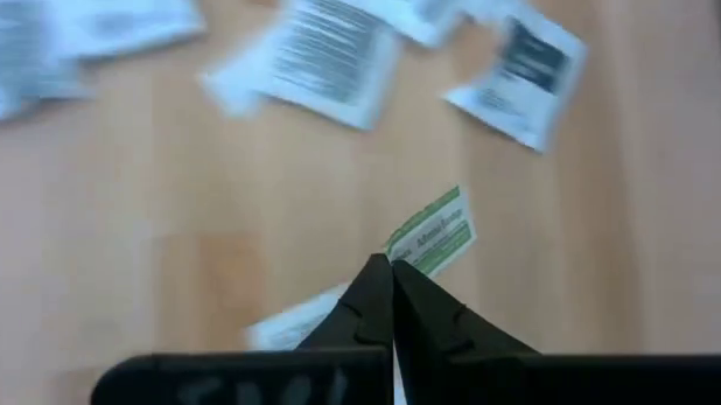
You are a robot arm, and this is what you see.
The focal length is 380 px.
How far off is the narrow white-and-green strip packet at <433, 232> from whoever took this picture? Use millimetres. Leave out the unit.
163
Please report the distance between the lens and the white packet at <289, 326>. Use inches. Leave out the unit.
6.1
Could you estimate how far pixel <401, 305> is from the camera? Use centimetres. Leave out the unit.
8.4
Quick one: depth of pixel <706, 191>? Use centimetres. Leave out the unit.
17.8
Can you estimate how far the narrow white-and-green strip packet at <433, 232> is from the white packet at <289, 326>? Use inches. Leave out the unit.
2.8
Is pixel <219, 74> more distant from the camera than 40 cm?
no
